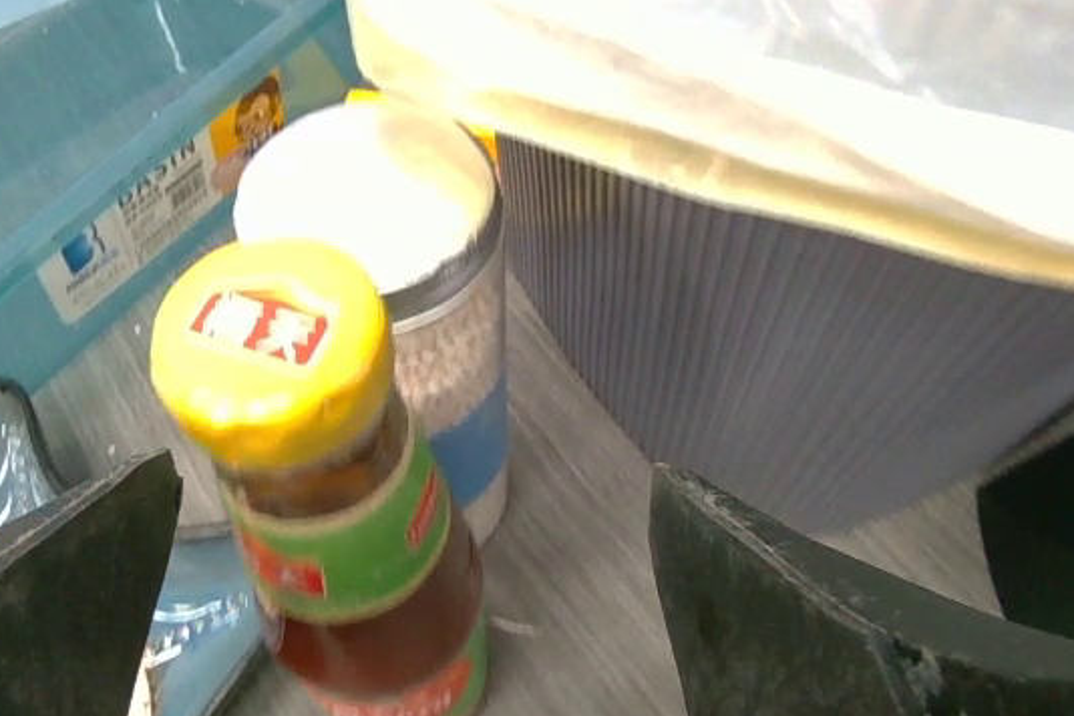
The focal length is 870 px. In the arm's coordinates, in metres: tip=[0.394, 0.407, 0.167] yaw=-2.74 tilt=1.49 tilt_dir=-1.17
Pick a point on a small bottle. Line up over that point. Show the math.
Small bottle: pixel (274, 363)
Where the gripper would land: (407, 483)
Offset right in the picture ≈ -0.013 m
Offset up in the picture ≈ -0.005 m (measured in the arm's xy plane; from this camera angle, the point appears above the landing spot)
Picture right, in the arm's axes = (cos(yaw), sin(yaw)) = (cos(-2.74), sin(-2.74)) = (-0.920, -0.391)
Picture up, in the arm's axes = (-sin(yaw), cos(yaw)) = (0.391, -0.920)
Move = offset right × picture right + offset up × picture up = -0.013 × (-0.920, -0.391) + (-0.005) × (0.391, -0.920) = (0.010, 0.010) m
Target = tip + move = (0.394, 0.407) + (0.010, 0.010) = (0.404, 0.417) m
Length of the move = √(0.010² + 0.010²) = 0.014 m
Lined up before the move (within 0.02 m)? 0.014 < 0.02, so yes
